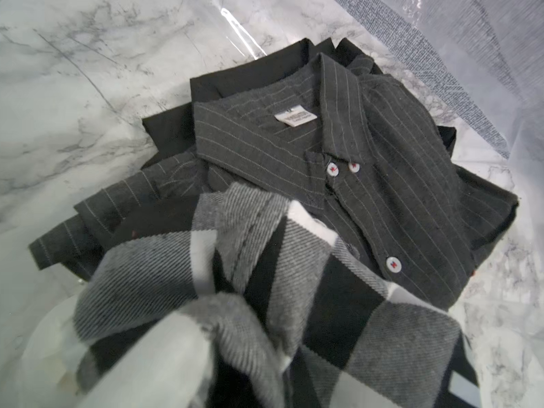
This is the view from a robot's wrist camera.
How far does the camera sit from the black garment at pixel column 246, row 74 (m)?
Close to 0.204m.
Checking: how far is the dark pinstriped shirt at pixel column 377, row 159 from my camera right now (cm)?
Its depth is about 18.6cm.
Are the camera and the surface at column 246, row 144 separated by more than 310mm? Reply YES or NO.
NO
